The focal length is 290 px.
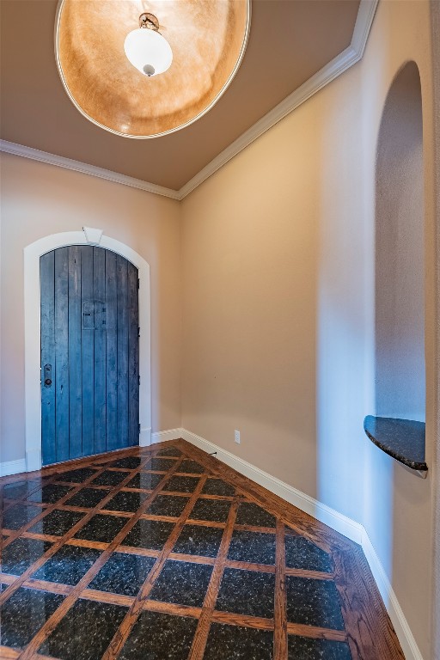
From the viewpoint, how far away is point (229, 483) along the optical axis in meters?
2.50

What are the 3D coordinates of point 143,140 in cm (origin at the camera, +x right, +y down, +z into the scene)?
(-69, -173, 264)

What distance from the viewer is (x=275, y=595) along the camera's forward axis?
1.42 meters

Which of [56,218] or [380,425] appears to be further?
[56,218]

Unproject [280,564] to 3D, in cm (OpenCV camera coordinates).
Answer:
(34, 131, 161)

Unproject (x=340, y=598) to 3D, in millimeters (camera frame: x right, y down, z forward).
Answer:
(585, 1301, 1399)

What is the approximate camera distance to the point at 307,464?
2.07 meters

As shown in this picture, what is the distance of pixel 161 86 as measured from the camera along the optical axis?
246 cm

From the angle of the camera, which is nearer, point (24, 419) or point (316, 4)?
point (316, 4)

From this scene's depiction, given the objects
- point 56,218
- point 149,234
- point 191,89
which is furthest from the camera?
point 149,234

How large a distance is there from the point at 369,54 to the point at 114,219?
103 inches

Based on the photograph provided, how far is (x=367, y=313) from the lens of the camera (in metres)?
1.68

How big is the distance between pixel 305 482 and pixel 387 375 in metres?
1.02

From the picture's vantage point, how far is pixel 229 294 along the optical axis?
9.34 ft

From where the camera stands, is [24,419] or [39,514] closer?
[39,514]

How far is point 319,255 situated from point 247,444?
1730 mm

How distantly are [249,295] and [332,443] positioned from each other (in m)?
1.35

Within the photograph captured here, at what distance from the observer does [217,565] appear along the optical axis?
1611 mm

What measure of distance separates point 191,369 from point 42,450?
171cm

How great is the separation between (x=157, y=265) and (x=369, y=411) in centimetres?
277

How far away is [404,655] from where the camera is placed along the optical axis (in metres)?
1.16

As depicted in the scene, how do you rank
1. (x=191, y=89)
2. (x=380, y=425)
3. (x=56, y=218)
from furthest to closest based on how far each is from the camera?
1. (x=56, y=218)
2. (x=191, y=89)
3. (x=380, y=425)

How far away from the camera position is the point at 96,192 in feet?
10.3
